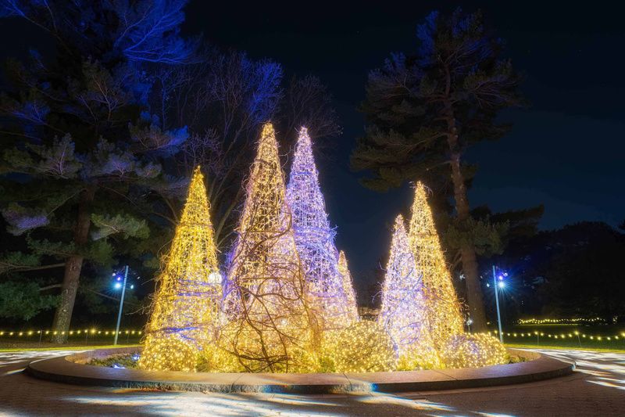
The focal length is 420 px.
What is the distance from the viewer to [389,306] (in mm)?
8633

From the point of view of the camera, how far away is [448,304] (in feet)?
29.5

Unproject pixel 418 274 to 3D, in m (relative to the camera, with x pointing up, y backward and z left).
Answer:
(-1.35, -8.58, -2.19)

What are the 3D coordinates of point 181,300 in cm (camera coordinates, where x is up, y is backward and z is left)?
(-176, -793, 250)

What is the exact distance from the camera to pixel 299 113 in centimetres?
2158

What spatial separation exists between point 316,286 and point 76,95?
12.7m

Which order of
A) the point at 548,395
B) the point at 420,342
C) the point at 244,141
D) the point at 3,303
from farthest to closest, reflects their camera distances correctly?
the point at 244,141 → the point at 3,303 → the point at 420,342 → the point at 548,395

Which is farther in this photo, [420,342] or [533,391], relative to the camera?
[420,342]

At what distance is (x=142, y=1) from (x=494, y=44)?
14.4m

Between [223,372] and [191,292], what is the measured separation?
1.82m

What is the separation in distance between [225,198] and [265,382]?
17.5 m

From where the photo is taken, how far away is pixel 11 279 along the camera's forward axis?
17078 millimetres

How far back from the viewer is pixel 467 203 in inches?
680

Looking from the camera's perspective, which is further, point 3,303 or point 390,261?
point 3,303

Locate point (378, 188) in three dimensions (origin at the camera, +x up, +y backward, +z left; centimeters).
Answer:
(90, -1912, -304)

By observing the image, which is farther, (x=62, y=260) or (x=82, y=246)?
(x=62, y=260)

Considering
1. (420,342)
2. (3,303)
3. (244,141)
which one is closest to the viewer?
(420,342)

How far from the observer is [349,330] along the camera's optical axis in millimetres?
7246

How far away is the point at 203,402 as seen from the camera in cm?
484

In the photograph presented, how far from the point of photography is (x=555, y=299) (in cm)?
3347

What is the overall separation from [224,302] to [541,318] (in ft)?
136

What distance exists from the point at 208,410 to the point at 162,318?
12.1 feet

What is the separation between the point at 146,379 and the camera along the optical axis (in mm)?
5797
